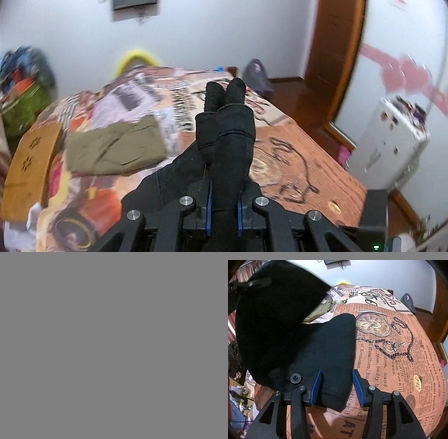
Between the pants at (x=329, y=348) and the point at (x=314, y=321), the distance is 8.9 in.
Between the bed at (x=399, y=356) and the metal button at (x=295, y=378), the distance is 8.4 in.
Between the point at (x=332, y=419) and the point at (x=384, y=377), the distance is 3.9 in.
